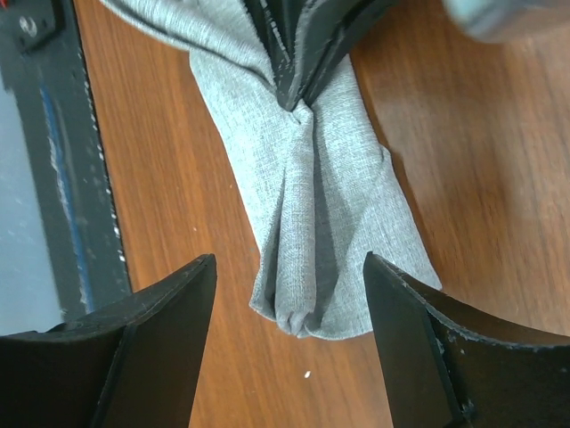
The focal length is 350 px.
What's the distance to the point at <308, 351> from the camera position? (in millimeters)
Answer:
232 mm.
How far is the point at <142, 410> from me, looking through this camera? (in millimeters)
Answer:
78 mm.
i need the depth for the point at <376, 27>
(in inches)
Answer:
7.4 in.
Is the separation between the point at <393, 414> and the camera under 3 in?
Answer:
No.
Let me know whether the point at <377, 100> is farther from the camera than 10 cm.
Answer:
Yes.
